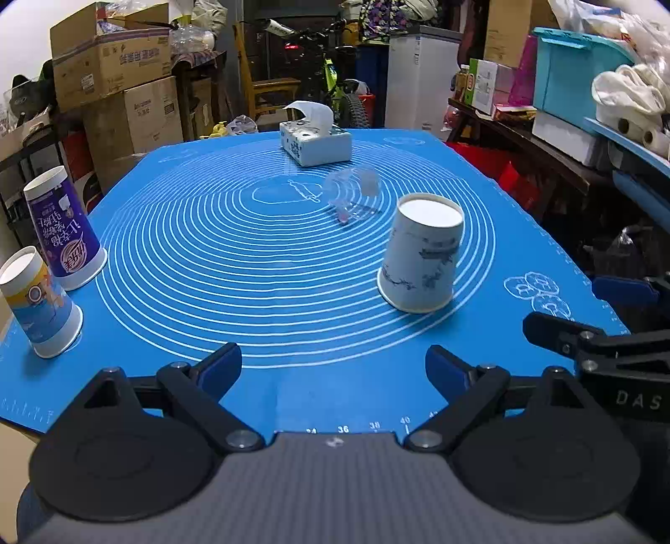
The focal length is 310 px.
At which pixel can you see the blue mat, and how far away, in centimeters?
(251, 251), 31.1 centimeters

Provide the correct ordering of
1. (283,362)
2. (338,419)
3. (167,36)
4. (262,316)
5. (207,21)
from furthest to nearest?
(207,21) > (167,36) > (262,316) > (283,362) > (338,419)

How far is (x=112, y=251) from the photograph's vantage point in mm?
311

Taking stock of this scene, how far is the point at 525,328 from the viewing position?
0.491 feet

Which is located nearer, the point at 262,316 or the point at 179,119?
the point at 262,316

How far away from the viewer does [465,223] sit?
361 millimetres

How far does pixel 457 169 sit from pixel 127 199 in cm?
56.6

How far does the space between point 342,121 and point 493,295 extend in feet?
3.072

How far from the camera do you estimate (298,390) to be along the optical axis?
19.5 centimetres

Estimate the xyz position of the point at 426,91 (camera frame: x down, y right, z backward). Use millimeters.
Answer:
(-935, 462, -1358)

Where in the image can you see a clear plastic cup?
[349,194]

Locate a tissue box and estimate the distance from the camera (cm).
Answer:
(316, 140), 45.9 cm

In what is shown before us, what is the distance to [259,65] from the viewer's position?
2.529 m

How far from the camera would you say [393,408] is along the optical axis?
0.606 ft

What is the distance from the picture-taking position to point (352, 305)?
255 millimetres

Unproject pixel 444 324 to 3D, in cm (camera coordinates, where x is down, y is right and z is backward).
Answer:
(4.1, 8.7, -23.8)

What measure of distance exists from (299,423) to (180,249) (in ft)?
0.764

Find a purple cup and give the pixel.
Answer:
[63, 230]

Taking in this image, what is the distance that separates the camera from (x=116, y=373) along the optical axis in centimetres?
7.8

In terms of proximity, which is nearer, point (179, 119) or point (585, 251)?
point (585, 251)

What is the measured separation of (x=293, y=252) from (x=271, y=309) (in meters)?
0.078
